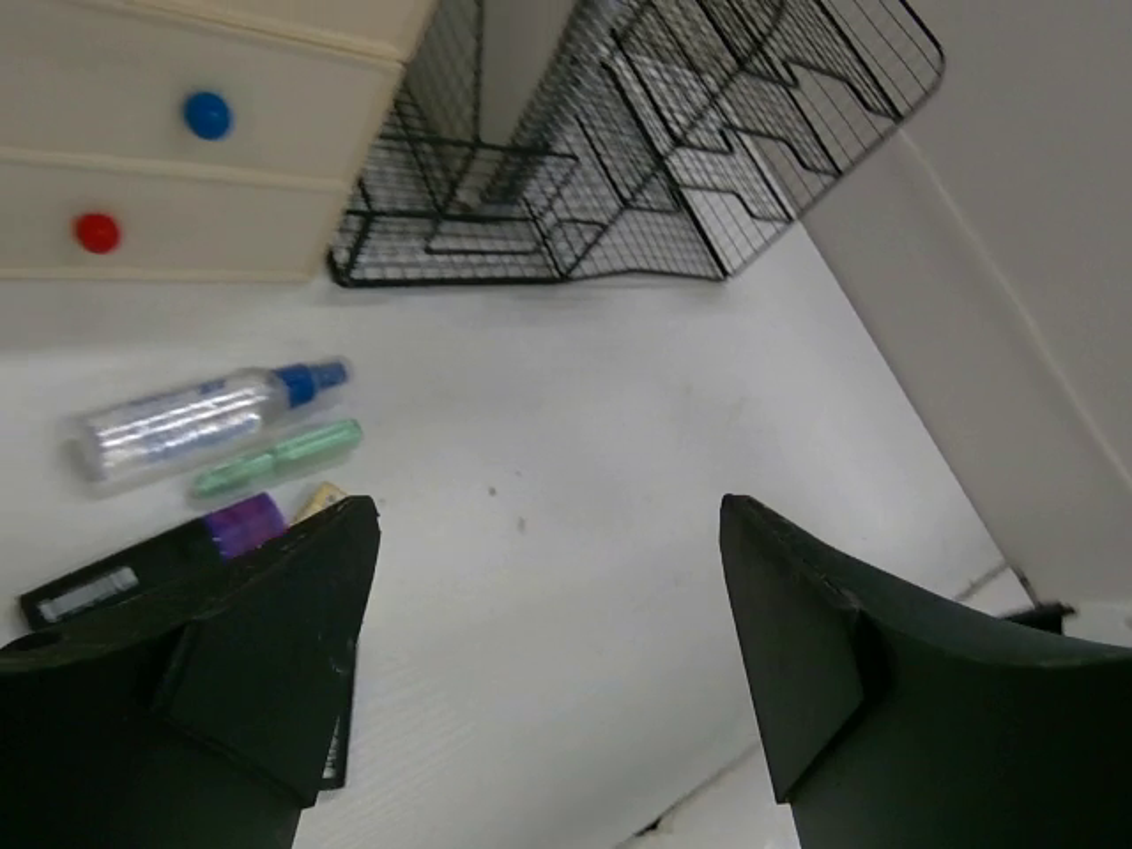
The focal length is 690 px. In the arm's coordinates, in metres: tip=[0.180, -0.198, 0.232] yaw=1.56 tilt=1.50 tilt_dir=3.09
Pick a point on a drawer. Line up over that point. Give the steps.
Drawer: pixel (183, 229)
Where the gripper would land: (300, 714)
Gap right in the image ≈ -0.114 m
Gap up in the image ≈ 0.212 m
Image right, in the arm's axes = (cos(yaw), sin(yaw)) = (cos(1.56), sin(1.56)) = (0.011, 1.000)
Image up, in the arm's axes = (-sin(yaw), cos(yaw)) = (-1.000, 0.011)
Move = gap right × image right + gap up × image up = -0.114 × (0.011, 1.000) + 0.212 × (-1.000, 0.011) = (-0.213, -0.112) m
New position = tip + move = (0.180, -0.198) + (-0.213, -0.112) = (-0.033, -0.310) m
Distance to move = √((-0.213)² + (-0.112)²) = 0.241 m
Already lined up (within 0.02 m)? 0.241 ≥ 0.02, so no
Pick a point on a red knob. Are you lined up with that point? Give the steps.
Red knob: pixel (96, 230)
Where the gripper would land: (300, 714)
Gap right in the image ≈ -0.145 m
Gap up in the image ≈ 0.188 m
Image right, in the arm's axes = (cos(yaw), sin(yaw)) = (cos(1.56), sin(1.56)) = (0.011, 1.000)
Image up, in the arm's axes = (-sin(yaw), cos(yaw)) = (-1.000, 0.011)
Move = gap right × image right + gap up × image up = -0.145 × (0.011, 1.000) + 0.188 × (-1.000, 0.011) = (-0.190, -0.143) m
New position = tip + move = (0.180, -0.198) + (-0.190, -0.143) = (-0.010, -0.341) m
Distance to move = √((-0.190)² + (-0.143)²) = 0.238 m
Lined up (within 0.02 m)? 0.238 ≥ 0.02, so no
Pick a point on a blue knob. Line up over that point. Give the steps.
Blue knob: pixel (206, 110)
Where the gripper would land: (300, 714)
Gap right in the image ≈ -0.111 m
Gap up in the image ≈ 0.203 m
Image right, in the arm's axes = (cos(yaw), sin(yaw)) = (cos(1.56), sin(1.56)) = (0.011, 1.000)
Image up, in the arm's axes = (-sin(yaw), cos(yaw)) = (-1.000, 0.011)
Move = gap right × image right + gap up × image up = -0.111 × (0.011, 1.000) + 0.203 × (-1.000, 0.011) = (-0.204, -0.109) m
New position = tip + move = (0.180, -0.198) + (-0.204, -0.109) = (-0.024, -0.307) m
Distance to move = √((-0.204)² + (-0.109)²) = 0.231 m
Already lined up (within 0.02 m)? 0.231 ≥ 0.02, so no
